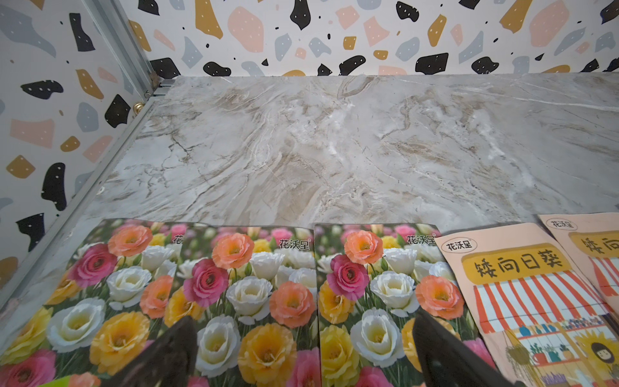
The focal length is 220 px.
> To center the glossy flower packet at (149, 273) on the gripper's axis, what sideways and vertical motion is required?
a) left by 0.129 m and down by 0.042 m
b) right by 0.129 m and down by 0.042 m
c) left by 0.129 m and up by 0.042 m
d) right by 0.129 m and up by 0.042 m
a
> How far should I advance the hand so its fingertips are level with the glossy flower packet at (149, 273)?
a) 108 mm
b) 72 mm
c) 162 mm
b
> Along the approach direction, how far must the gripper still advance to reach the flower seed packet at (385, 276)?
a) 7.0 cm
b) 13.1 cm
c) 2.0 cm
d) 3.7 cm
a
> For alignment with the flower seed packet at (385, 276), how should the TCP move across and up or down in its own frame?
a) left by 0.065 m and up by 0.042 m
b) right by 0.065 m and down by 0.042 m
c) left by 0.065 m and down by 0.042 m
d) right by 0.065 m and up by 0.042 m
b
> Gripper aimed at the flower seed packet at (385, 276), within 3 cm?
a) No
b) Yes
a
